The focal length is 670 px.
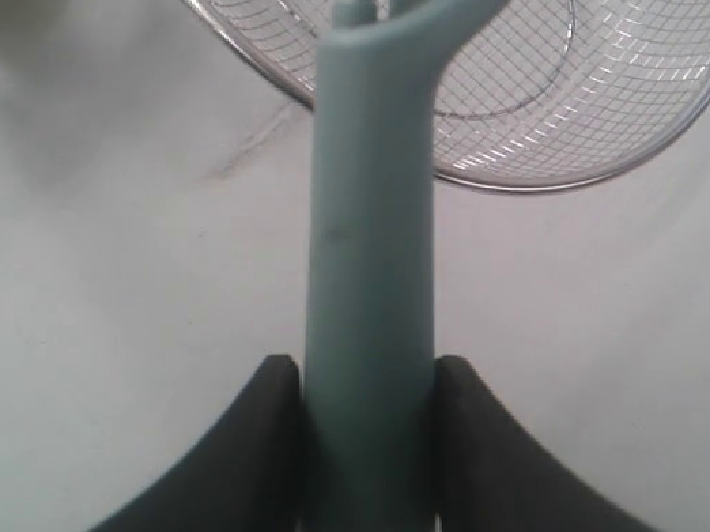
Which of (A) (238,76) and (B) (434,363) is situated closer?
(B) (434,363)

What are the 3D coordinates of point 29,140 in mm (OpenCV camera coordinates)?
(-140, -54, 289)

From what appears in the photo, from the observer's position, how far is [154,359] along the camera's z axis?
28.8 cm

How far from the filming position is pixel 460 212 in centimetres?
30.8

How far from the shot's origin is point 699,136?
32.3cm

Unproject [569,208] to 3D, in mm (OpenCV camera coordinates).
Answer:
(101, -27, 313)

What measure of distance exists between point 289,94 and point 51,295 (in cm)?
13.6

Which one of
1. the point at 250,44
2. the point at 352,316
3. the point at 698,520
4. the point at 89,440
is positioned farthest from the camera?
the point at 698,520

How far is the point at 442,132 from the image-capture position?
307 mm

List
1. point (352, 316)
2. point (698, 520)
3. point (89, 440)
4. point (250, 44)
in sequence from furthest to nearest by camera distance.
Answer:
point (698, 520) > point (89, 440) > point (250, 44) > point (352, 316)

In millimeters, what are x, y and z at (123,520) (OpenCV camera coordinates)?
(-24, 26, 72)

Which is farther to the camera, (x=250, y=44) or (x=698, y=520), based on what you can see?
(x=698, y=520)

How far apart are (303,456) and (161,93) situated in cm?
23.2

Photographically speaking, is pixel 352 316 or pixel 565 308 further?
pixel 565 308

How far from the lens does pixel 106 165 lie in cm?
29.2

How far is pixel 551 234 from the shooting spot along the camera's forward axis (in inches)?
12.27

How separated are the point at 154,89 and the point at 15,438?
0.16m

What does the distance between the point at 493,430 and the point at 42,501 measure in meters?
0.25

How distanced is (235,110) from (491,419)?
237 mm

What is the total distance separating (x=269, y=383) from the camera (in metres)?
0.10

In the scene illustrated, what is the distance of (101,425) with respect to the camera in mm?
284

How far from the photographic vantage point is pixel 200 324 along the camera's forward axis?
0.956 ft

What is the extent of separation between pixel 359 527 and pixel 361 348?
26 mm
